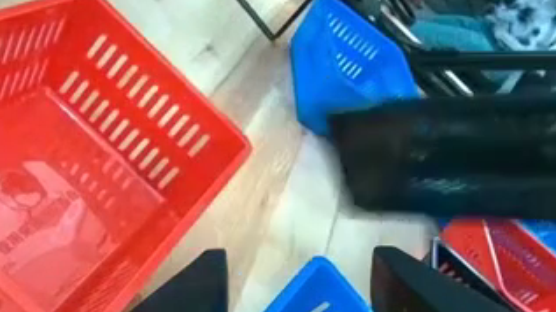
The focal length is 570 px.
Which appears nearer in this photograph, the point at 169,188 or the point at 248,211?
the point at 169,188

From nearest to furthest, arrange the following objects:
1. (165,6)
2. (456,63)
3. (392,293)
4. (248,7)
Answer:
(392,293), (165,6), (248,7), (456,63)

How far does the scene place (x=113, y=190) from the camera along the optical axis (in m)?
0.286

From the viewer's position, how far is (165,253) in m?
0.205

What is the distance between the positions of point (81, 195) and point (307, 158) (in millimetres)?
216

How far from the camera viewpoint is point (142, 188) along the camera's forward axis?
0.983 feet

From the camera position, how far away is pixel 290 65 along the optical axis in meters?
0.538

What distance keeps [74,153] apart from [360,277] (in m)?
0.212

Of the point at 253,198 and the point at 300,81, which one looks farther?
the point at 300,81

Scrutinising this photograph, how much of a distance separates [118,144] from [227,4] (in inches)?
10.62

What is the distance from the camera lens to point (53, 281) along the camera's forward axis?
0.232 meters

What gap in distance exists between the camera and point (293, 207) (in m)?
0.393

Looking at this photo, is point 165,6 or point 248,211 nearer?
point 248,211

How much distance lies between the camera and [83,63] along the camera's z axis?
0.288m

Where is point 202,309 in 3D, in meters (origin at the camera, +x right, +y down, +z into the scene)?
(-0.011, 0.021, 0.077)

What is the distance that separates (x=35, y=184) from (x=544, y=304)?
1.633 feet

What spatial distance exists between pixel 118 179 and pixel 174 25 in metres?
0.186

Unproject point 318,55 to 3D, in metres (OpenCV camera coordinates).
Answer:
(0.033, -0.086, 0.490)

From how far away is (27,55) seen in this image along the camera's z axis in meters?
0.260

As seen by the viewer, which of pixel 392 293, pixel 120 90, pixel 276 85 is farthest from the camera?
pixel 276 85

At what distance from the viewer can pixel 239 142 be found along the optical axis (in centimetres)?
28.2

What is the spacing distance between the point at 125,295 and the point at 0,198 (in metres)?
0.094

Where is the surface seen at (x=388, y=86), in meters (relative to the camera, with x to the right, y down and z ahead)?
(0.110, -0.069, 0.583)
